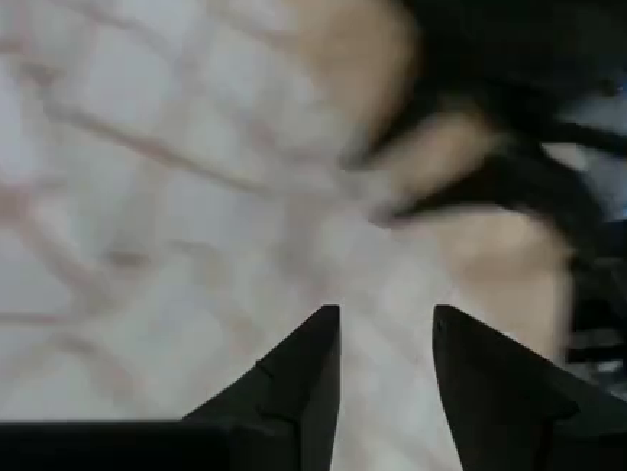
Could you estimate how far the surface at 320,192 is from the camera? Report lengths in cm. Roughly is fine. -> 30
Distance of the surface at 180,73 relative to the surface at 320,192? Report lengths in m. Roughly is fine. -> 0.11
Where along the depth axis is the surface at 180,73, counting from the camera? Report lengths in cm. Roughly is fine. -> 26
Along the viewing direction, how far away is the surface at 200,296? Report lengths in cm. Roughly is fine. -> 24
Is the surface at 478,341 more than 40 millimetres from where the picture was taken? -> yes
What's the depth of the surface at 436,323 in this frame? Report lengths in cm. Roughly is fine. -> 10
